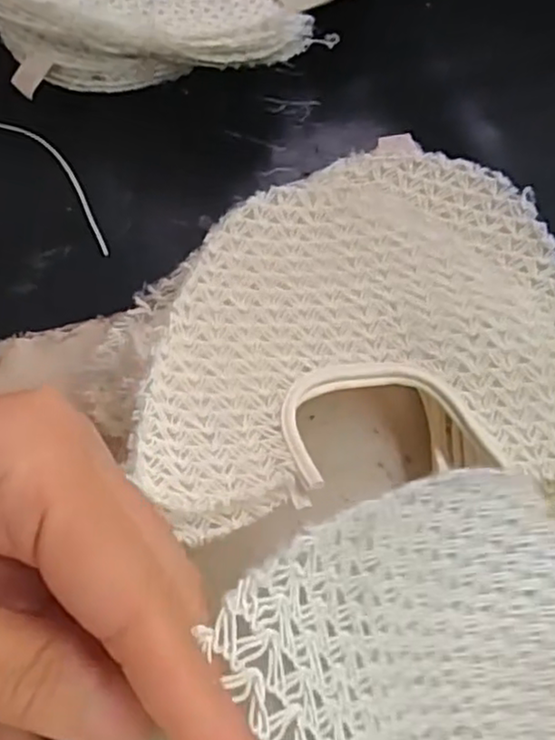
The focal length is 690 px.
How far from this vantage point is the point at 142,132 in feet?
1.316

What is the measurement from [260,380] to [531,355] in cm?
11.9

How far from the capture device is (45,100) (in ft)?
1.270

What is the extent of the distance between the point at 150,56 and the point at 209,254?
0.482 ft

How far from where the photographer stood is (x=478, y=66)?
1.461ft

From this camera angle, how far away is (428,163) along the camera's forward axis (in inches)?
13.24

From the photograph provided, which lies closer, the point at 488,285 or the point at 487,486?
the point at 487,486

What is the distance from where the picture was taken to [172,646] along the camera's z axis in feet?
0.400

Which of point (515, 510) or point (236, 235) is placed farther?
point (236, 235)

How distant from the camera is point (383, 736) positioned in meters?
0.174

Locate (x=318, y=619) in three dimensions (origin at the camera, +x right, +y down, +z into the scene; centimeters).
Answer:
(0.9, 5.7, 16.1)

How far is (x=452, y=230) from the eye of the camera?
330 millimetres

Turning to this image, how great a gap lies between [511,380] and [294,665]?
186 mm

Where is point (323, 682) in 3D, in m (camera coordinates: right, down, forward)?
(0.010, 0.069, 0.156)

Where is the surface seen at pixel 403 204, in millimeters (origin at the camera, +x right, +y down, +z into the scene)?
(60, -79, 329)

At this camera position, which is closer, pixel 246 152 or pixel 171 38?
pixel 171 38

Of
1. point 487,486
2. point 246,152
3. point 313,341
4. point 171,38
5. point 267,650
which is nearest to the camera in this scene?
point 267,650

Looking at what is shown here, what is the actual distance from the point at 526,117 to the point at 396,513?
357mm

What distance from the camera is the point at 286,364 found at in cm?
28.5

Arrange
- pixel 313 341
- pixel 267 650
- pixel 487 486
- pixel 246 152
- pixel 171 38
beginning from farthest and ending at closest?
pixel 246 152, pixel 171 38, pixel 313 341, pixel 487 486, pixel 267 650

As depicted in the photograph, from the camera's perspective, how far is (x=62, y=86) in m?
0.383

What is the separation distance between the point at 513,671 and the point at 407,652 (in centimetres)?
5.6

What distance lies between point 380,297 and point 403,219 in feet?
0.141
